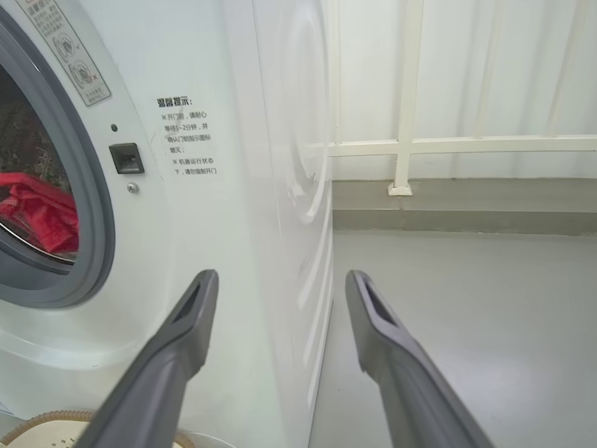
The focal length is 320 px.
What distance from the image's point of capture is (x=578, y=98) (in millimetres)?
942

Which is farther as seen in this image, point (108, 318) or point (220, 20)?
point (108, 318)

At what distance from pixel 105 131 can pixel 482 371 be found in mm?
672

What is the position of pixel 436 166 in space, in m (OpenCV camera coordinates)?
(0.480, -0.202, 1.156)

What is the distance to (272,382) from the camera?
27.7cm

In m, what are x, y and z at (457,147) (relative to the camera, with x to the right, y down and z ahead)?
(0.464, -0.226, 0.972)

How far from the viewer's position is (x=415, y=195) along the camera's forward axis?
1.08 m

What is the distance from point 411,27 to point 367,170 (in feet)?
1.42

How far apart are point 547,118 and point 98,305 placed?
121.6cm

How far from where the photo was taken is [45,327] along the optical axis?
34.7 centimetres

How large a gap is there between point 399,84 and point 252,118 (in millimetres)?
917

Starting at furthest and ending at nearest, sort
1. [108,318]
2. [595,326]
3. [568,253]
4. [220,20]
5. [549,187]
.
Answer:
[549,187] > [568,253] > [595,326] > [108,318] > [220,20]

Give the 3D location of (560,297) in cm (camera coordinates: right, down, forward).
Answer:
(57.4, 16.2, 73.0)

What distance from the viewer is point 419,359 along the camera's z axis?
0.226 ft

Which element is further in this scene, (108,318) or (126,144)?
(108,318)

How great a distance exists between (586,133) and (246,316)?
47.50 inches

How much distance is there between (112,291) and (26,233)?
23.6cm

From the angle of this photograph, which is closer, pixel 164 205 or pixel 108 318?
pixel 164 205

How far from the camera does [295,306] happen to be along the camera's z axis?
0.33 m

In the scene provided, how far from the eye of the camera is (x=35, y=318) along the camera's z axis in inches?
13.53

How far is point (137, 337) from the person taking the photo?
0.31 metres

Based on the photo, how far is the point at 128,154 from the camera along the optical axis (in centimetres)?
21.4

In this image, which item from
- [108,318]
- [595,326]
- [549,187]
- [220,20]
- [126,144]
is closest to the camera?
[220,20]
